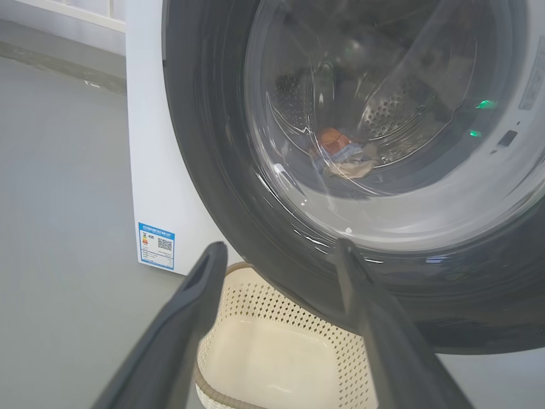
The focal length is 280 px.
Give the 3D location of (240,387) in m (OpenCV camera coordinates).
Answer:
(-0.051, 0.294, 0.451)

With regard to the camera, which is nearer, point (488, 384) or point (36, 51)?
point (488, 384)

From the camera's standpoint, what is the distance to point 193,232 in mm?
471

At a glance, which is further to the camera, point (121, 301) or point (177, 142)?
point (121, 301)

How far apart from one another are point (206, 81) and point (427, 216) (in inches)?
14.03

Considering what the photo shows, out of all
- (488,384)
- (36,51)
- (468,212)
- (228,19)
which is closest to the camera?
(228,19)

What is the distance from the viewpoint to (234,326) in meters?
0.519

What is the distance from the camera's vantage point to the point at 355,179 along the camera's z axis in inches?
16.25

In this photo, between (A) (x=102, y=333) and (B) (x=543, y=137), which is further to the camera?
(A) (x=102, y=333)

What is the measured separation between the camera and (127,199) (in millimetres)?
664

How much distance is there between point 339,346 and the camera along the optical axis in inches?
20.45

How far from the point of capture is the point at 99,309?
1.596 ft

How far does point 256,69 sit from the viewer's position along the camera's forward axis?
0.314 m

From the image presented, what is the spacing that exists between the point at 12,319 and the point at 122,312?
0.157m

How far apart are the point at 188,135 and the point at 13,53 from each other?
102.9 cm

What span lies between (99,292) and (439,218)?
58.5cm

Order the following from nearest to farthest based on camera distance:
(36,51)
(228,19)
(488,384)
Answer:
(228,19) → (488,384) → (36,51)

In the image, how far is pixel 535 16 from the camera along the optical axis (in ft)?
0.807

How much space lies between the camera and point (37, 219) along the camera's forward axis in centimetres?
58.3

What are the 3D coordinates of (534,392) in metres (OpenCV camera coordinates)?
(0.560, 0.406, 0.536)

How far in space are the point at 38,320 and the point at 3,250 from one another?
17.3cm

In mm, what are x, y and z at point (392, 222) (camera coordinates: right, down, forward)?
(186, 28, 421)

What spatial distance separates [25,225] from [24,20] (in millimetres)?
920
